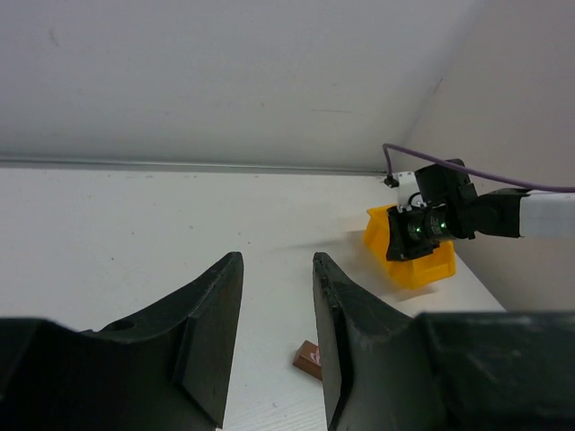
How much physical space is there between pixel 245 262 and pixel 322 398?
24.0 cm

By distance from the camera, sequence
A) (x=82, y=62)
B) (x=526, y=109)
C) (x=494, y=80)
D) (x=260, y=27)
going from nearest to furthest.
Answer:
(x=82, y=62) < (x=260, y=27) < (x=526, y=109) < (x=494, y=80)

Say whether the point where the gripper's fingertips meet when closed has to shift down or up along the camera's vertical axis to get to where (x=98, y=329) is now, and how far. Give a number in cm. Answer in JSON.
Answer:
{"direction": "down", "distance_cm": 12.0}

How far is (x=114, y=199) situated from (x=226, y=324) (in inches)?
22.05

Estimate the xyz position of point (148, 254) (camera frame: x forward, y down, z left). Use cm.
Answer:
(53.8, 5.2, 21.7)

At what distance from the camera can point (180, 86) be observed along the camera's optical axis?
650 millimetres

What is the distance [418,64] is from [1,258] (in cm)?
90.2

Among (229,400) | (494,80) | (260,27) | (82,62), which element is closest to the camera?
(229,400)

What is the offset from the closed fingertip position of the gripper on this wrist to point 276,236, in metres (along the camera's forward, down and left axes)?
(0.513, 0.014, 0.020)

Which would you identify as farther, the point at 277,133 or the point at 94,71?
the point at 277,133

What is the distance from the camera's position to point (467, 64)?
0.837 m

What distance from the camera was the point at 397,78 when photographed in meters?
0.850

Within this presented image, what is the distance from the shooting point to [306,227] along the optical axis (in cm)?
71.4

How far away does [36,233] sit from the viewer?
0.498 metres

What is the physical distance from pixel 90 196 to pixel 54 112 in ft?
0.518

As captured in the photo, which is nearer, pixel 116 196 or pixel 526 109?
pixel 116 196

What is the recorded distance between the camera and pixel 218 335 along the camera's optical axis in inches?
3.92

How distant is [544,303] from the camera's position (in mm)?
723

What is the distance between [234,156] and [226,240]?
0.263 m

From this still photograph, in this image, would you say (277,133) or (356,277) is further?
(277,133)

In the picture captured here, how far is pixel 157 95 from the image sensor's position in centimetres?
64.3

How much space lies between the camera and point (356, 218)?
2.604ft

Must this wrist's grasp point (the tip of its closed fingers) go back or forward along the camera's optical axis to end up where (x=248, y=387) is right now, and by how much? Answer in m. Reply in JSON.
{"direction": "forward", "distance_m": 0.292}

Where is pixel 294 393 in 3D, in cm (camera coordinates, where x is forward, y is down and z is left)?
(45.5, 22.6, -0.6)

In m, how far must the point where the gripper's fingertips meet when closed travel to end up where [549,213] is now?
0.409

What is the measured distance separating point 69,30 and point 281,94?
1.273 feet

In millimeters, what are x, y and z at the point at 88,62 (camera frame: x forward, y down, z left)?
(564, -257, 328)
